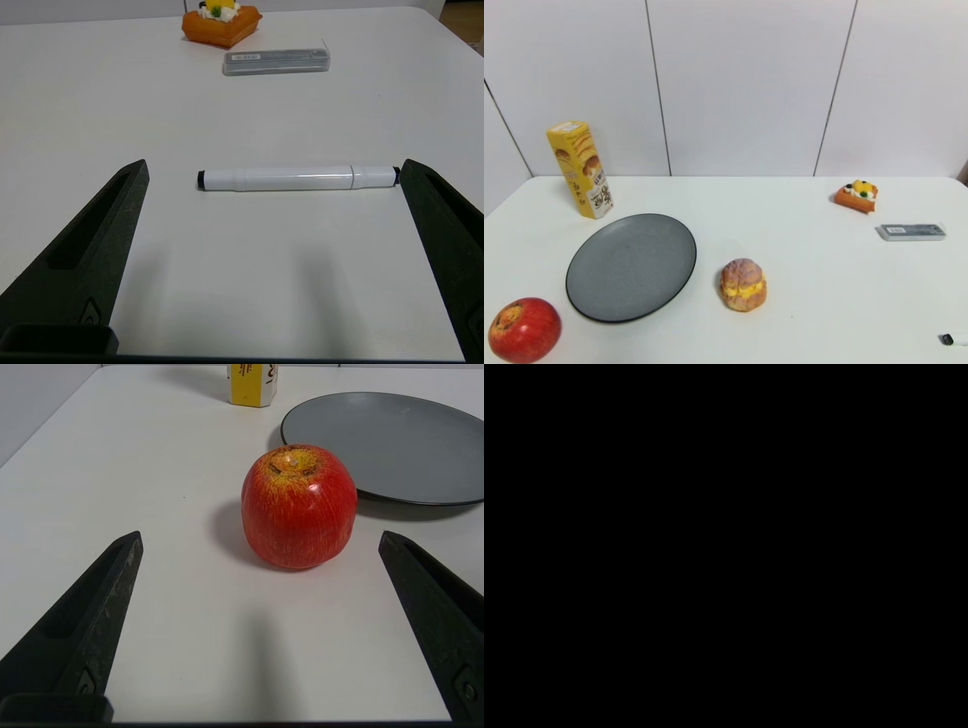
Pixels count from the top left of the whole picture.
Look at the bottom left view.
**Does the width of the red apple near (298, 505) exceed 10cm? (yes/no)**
No

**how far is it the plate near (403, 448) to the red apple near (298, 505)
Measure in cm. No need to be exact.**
22cm

